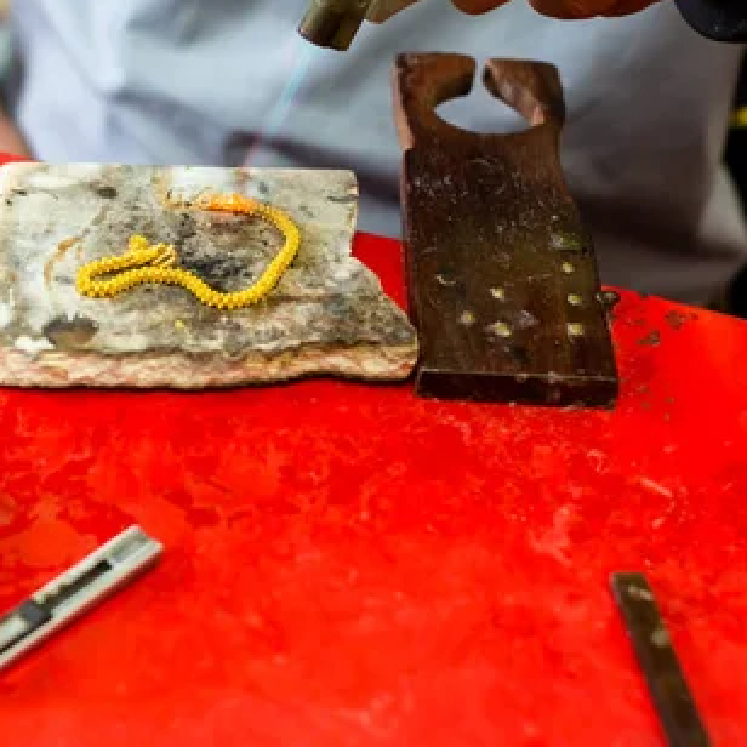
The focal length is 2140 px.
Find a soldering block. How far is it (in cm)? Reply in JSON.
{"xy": [170, 318], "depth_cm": 66.8}
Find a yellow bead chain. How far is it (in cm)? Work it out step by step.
Position in the image: (168, 260)
Edges: (76, 282), (299, 238)
Size in the image = √((299 − 76)² + (282 − 238)²) = 227 px
Physical size ≈ 7.2 cm
Depth = focal length × physical size / size in the image = 2140 × 7.2 / 227 = 67.9 cm
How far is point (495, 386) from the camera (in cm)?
66.6
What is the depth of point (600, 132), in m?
0.85
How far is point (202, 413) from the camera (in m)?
0.66
